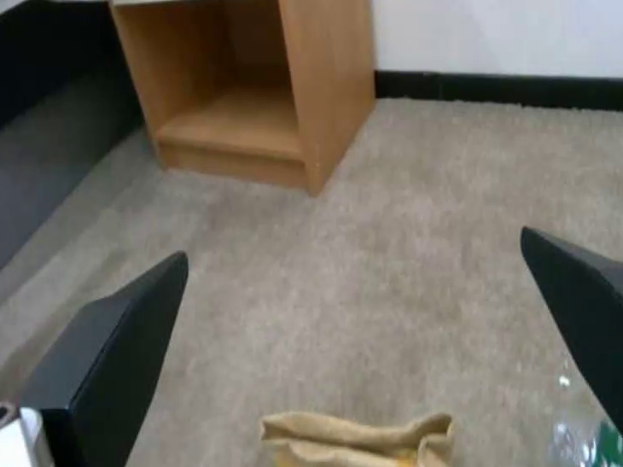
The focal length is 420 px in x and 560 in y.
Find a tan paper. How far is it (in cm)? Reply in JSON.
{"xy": [362, 460], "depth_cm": 39.6}
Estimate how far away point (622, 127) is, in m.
0.755
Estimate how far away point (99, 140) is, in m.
1.006
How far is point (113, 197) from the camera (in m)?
0.901
